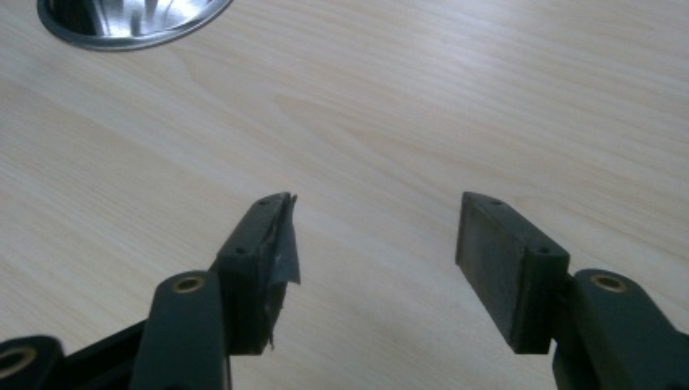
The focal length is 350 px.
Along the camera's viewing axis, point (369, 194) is 0.182 m out.
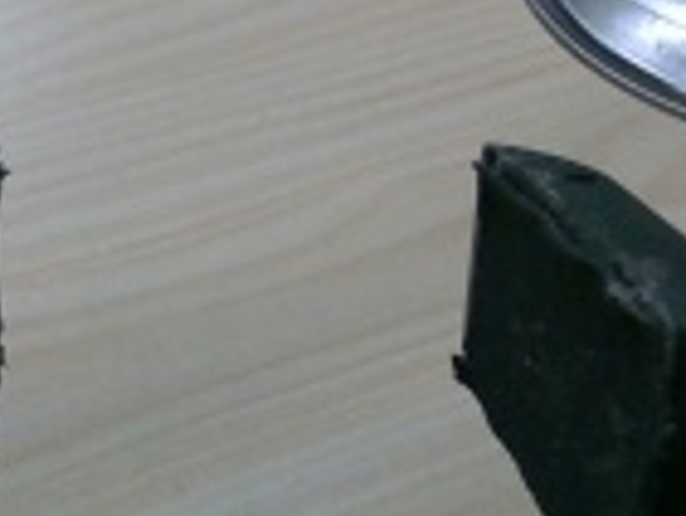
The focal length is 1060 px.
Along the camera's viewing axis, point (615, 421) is 0.084 m out.
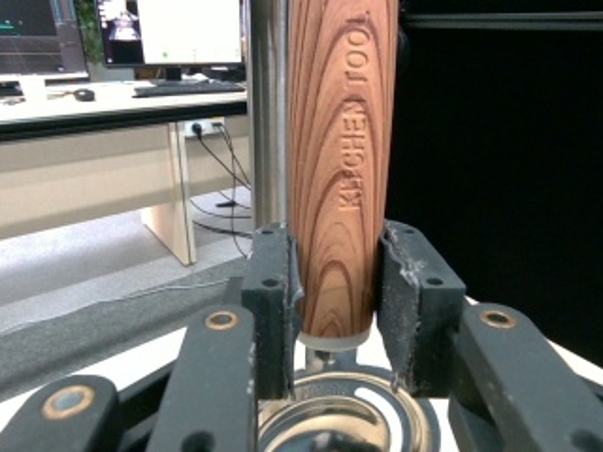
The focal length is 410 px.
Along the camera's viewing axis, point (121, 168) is 1.445 m out.
